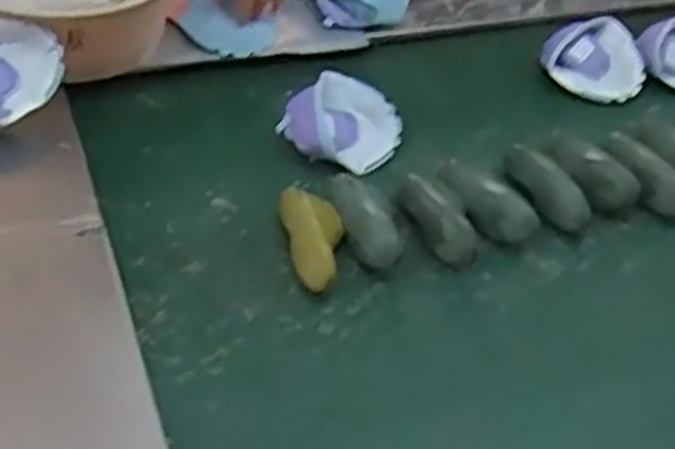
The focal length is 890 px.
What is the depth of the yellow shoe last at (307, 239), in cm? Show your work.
Edge pixels: (292, 186), (322, 291)
True size ≈ 11.8 cm
Apparent size = sqrt((322 - 292)^2 + (291 - 186)^2) = 109 px
Distance from the camera = focal length * true size / apparent size = 890 * 11.8 / 109 = 96.3 cm
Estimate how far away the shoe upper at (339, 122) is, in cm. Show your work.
Edge pixels: (290, 98), (395, 150)
True size ≈ 14.5 cm
Apparent size = sqrt((395 - 290)^2 + (150 - 98)^2) = 117 px
Distance from the camera = focal length * true size / apparent size = 890 * 14.5 / 117 = 110.3 cm
